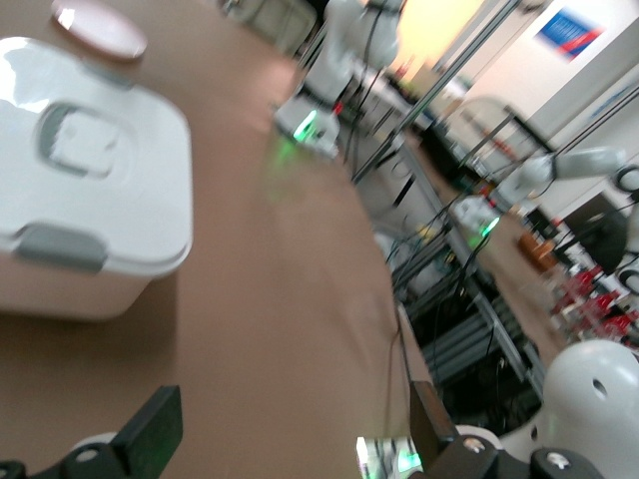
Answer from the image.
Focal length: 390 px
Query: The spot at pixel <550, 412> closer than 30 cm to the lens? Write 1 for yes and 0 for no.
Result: 0
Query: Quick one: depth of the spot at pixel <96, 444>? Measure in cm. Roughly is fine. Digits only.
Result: 11
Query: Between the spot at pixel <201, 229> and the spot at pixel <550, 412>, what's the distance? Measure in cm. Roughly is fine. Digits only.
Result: 57
